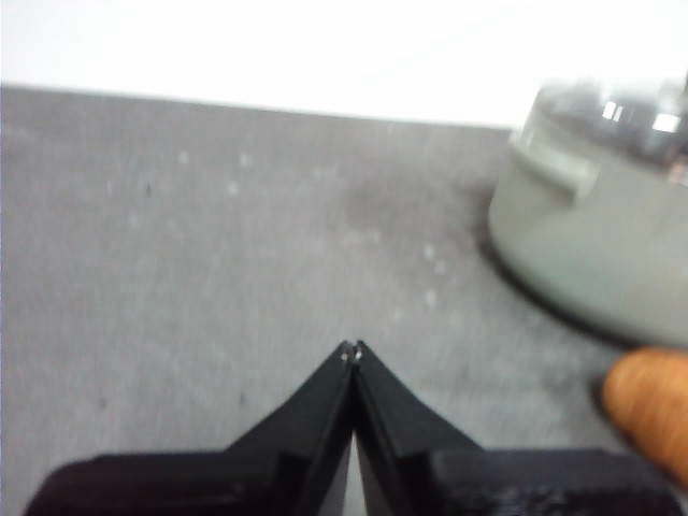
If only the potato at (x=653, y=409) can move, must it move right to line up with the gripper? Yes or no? no
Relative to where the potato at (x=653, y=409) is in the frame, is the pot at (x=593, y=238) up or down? up
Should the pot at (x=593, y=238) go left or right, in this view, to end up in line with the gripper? left
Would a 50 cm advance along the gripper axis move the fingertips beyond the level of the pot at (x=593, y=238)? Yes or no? yes
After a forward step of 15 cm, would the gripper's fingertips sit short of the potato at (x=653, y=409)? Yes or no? no
